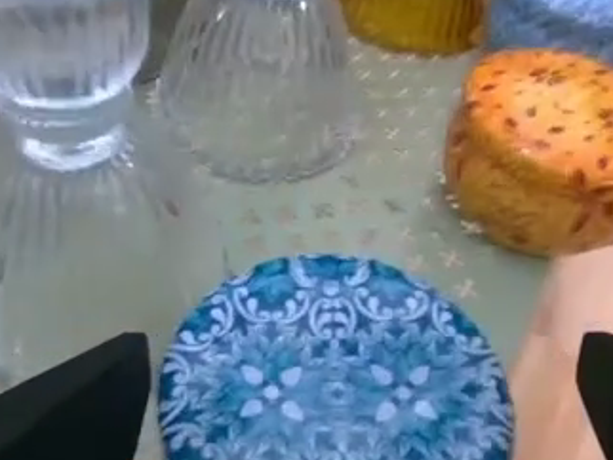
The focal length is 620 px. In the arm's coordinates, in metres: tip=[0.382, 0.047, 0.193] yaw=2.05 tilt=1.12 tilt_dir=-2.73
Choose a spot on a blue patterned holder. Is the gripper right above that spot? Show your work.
Blue patterned holder: pixel (339, 432)
Where the gripper would land: (359, 393)
Offset right in the picture ≈ -0.003 m
Offset up in the picture ≈ -0.008 m
Picture right, in the arm's axes = (cos(yaw), sin(yaw)) = (cos(2.05), sin(2.05)) = (-0.461, 0.887)
Picture up, in the arm's axes = (-sin(yaw), cos(yaw)) = (-0.887, -0.461)
Move = offset right * picture right + offset up * picture up = -0.003 * (-0.461, 0.887) + (-0.008) * (-0.887, -0.461) = (0.008, 0.001) m
Target = tip + move = (0.382, 0.047) + (0.008, 0.001) = (0.390, 0.048) m
Length of the move = sqrt(0.008^2 + 0.001^2) = 0.008 m
Lined up (within 0.02 m)? 0.008 < 0.02, so yes
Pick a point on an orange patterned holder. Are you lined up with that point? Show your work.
Orange patterned holder: pixel (564, 151)
Where the gripper would land: (359, 393)
Offset right in the picture ≈ 0.058 m
Offset up in the picture ≈ 0.072 m
Picture right, in the arm's axes = (cos(yaw), sin(yaw)) = (cos(2.05), sin(2.05)) = (-0.461, 0.887)
Picture up, in the arm's axes = (-sin(yaw), cos(yaw)) = (-0.887, -0.461)
Move = offset right * picture right + offset up * picture up = 0.058 * (-0.461, 0.887) + 0.072 * (-0.887, -0.461) = (-0.091, 0.018) m
Target = tip + move = (0.382, 0.047) + (-0.091, 0.018) = (0.291, 0.065) m
Length of the move = sqrt((-0.091)^2 + 0.018^2) = 0.093 m
Lined up (within 0.02 m)? 0.093 >= 0.02, so no
